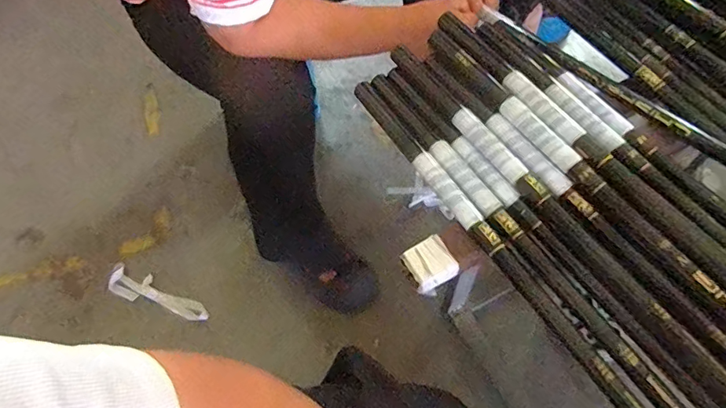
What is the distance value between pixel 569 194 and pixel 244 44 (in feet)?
1.366

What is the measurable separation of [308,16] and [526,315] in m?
0.612

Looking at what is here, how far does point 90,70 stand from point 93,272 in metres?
0.651

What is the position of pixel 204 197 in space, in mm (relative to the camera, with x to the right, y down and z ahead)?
(-349, -15, 1037)

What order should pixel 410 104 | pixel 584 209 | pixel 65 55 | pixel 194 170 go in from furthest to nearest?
pixel 65 55 > pixel 194 170 > pixel 410 104 > pixel 584 209

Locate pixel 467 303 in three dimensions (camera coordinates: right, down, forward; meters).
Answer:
(0.191, 0.181, 0.855)

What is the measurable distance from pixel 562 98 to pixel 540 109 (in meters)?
0.045

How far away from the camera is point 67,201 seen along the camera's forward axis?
106.5 centimetres

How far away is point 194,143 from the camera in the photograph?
112.4cm

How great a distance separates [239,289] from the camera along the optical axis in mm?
906

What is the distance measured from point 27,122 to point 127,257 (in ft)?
1.788

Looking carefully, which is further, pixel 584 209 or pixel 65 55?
pixel 65 55

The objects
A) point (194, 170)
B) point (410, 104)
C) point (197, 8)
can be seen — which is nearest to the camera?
point (410, 104)

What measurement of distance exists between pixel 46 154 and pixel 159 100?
0.965ft

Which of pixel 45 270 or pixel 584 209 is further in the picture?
pixel 45 270

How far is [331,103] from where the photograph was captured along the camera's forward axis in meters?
1.168

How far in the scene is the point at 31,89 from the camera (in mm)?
1264

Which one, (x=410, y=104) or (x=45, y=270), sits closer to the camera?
(x=410, y=104)

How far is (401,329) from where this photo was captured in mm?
862

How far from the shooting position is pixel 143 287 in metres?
0.934

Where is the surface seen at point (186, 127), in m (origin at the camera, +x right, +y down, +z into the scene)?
(-0.433, -0.188, 1.156)

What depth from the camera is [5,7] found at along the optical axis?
1426 millimetres

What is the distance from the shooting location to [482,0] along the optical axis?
639 mm
